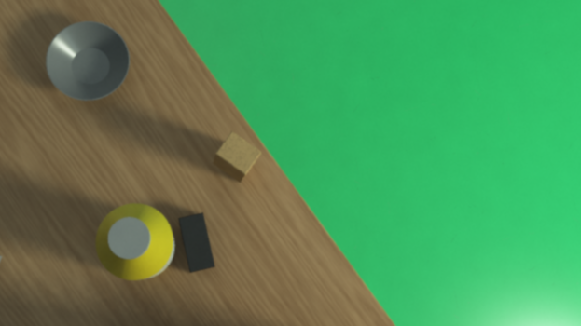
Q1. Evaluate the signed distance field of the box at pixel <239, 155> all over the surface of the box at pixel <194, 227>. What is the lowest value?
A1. about 0.048 m

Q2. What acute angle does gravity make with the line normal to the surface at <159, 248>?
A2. about 66°

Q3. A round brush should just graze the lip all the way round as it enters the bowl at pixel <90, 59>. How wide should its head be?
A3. about 0.081 m

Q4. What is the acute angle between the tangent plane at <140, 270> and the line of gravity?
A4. about 24°

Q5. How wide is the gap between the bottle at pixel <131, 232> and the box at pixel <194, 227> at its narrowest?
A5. about 0.008 m

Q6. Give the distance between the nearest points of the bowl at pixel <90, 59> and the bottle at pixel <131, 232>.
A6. about 0.122 m

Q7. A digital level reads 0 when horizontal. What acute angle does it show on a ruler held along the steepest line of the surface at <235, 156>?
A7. about 0°

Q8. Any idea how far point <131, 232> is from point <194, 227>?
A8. about 0.180 m

